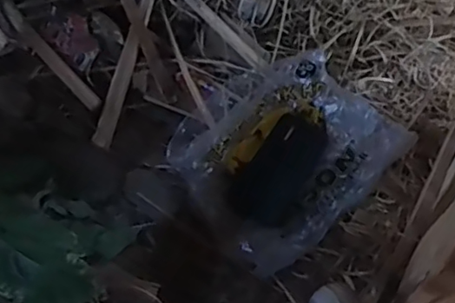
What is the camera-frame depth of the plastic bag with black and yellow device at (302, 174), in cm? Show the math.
Opposite edges: (217, 239), (364, 98)
Actual span across the view ≈ 28.6 cm
Apparent span = √((364 - 217)² + (239 - 98)²) = 204 px
Focal length ≈ 560 px
Depth = focal length · actual span / apparent span = 560 · 28.6 / 204 = 78.5 cm
